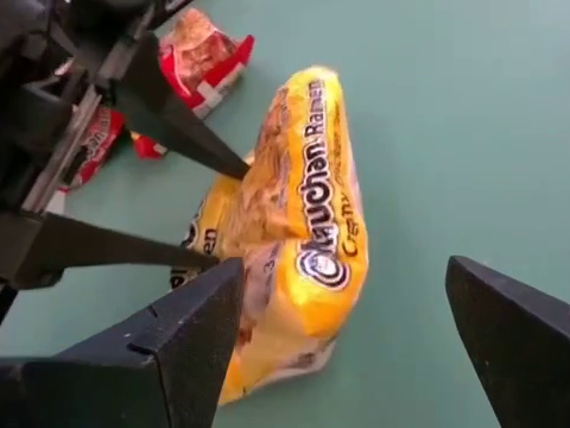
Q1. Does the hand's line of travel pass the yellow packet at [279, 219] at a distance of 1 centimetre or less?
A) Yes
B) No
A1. B) No

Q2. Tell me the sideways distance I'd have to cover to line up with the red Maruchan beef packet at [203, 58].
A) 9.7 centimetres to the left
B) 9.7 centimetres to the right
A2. A) 9.7 centimetres to the left

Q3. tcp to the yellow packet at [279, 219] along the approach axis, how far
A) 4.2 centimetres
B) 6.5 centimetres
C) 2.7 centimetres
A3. A) 4.2 centimetres

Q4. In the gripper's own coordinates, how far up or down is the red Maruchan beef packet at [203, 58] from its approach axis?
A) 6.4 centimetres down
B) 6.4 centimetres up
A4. B) 6.4 centimetres up

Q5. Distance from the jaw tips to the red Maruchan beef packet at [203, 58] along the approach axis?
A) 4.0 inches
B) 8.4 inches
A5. B) 8.4 inches

